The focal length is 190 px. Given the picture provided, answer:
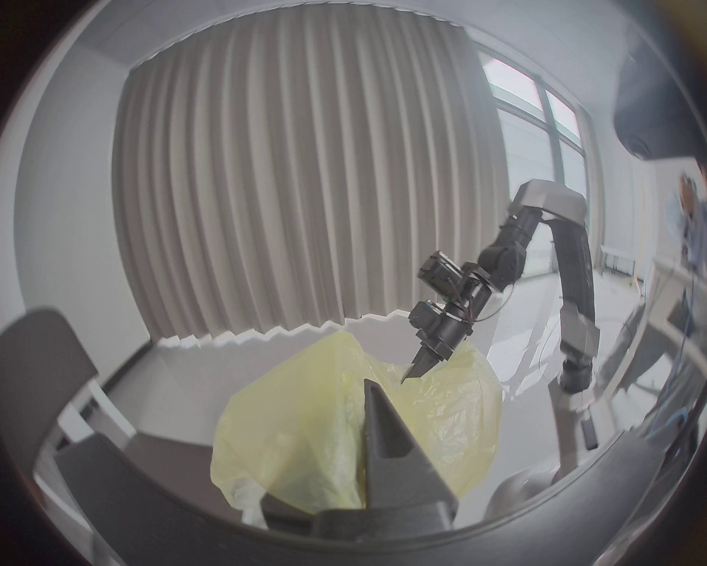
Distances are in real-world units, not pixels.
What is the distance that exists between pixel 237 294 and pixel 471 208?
195.5cm

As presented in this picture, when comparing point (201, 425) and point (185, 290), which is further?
point (185, 290)

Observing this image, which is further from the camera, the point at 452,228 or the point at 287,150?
the point at 452,228

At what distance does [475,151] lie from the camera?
111.3cm

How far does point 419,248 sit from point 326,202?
30.21 inches

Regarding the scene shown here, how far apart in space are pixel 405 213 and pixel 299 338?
3.927ft

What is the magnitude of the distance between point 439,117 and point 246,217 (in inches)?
61.99

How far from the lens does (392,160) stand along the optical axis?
118.6 cm

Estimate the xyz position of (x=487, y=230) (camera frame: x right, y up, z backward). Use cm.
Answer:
(111.4, 44.1, -135.6)

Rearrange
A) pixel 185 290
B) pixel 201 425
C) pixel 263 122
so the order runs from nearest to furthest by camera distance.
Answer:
pixel 201 425
pixel 263 122
pixel 185 290

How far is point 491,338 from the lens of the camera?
1120 mm

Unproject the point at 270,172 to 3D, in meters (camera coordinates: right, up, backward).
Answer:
(-0.554, 0.751, -1.111)

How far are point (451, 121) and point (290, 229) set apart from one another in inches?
56.68

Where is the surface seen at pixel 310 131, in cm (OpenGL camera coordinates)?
(-28.0, 99.1, -102.2)

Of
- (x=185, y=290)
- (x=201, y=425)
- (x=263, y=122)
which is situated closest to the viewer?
(x=201, y=425)

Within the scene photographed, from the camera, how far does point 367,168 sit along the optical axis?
1175mm

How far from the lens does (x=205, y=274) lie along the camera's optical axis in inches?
48.91

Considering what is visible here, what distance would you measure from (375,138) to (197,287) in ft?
5.536

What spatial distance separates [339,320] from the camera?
4.857 ft

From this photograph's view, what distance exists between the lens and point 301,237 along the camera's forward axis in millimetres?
1235

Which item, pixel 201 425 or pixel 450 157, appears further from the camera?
pixel 450 157

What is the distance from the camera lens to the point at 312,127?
3.290 ft

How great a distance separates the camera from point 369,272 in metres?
1.475
